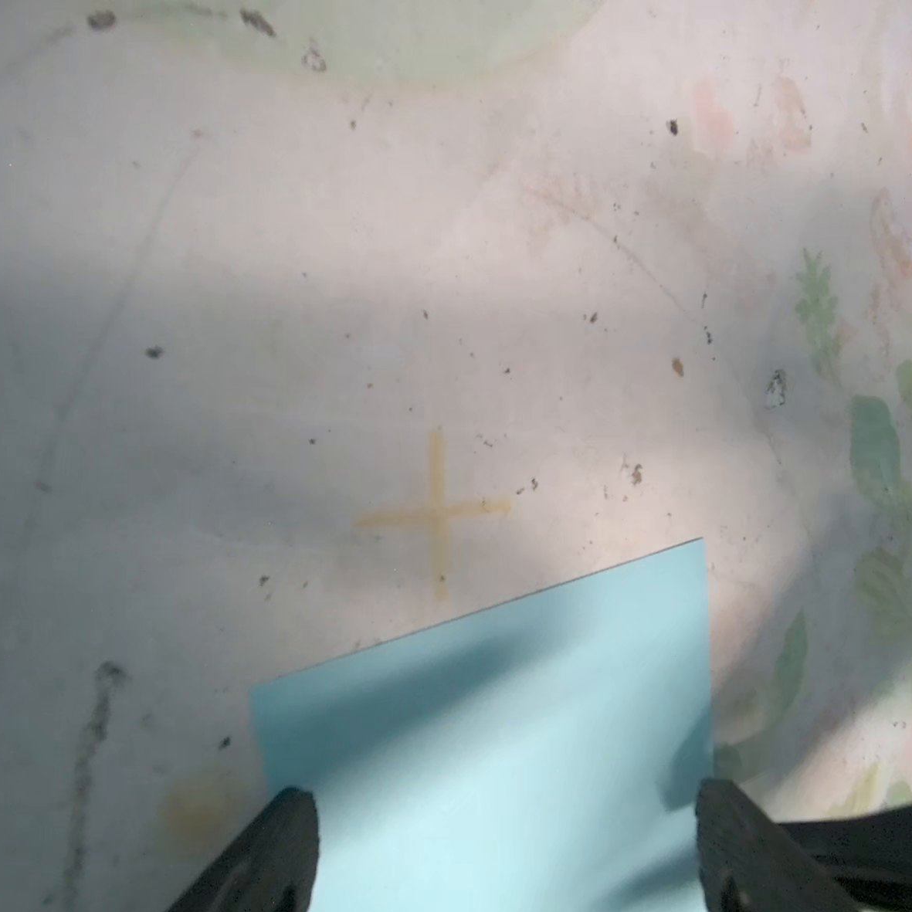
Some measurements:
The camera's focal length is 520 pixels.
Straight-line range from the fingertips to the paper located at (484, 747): 0.02 m.
